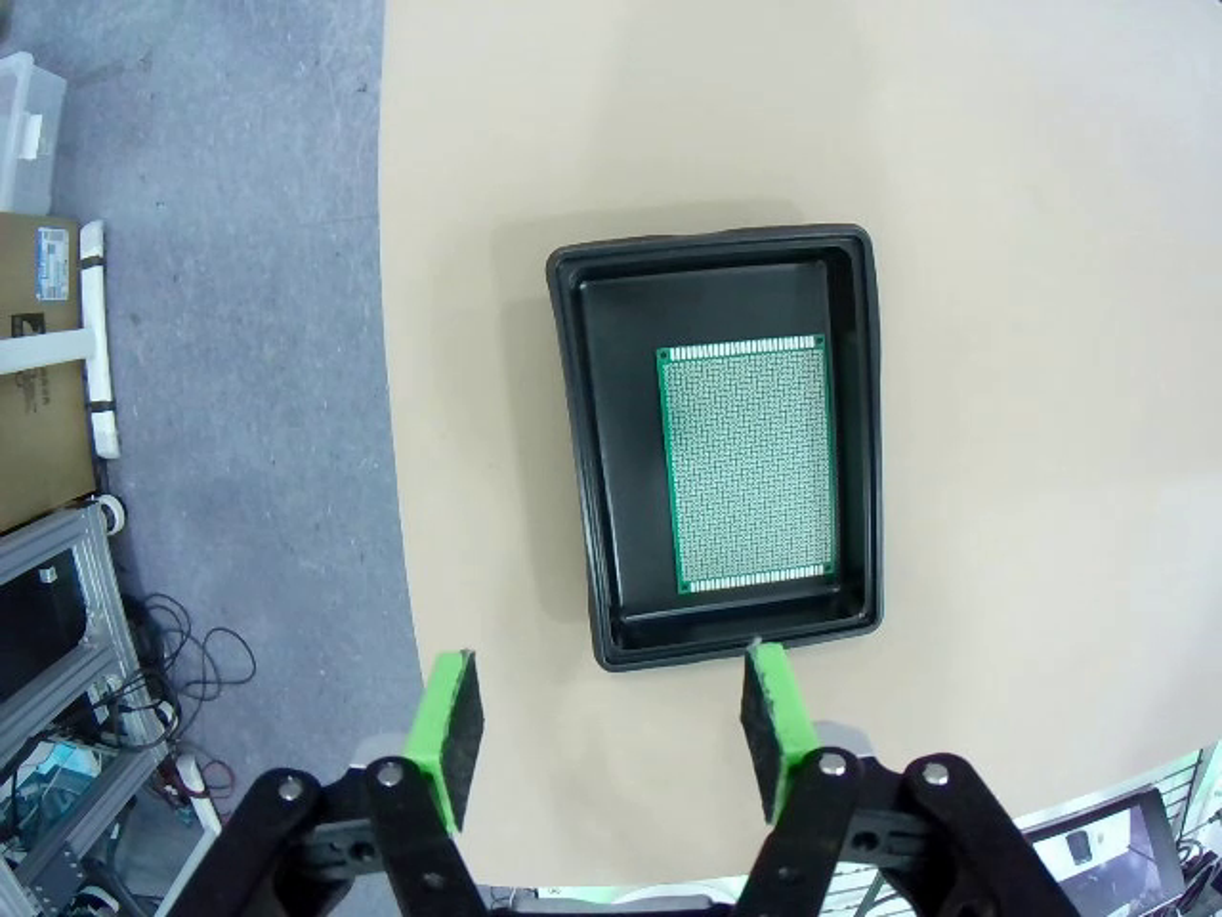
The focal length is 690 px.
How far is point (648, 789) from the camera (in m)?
0.366
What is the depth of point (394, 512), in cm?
122.5
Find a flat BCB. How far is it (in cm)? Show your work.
Position in the image: (747, 467)
Edge pixels: (740, 340), (761, 583)
Apparent span = √((761 − 740)² + (583 − 340)²) = 244 px
True span ≈ 12.0 cm
Depth = focal length × true span / apparent span = 690 × 12.0 / 244 = 33.9 cm
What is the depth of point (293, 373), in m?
1.157
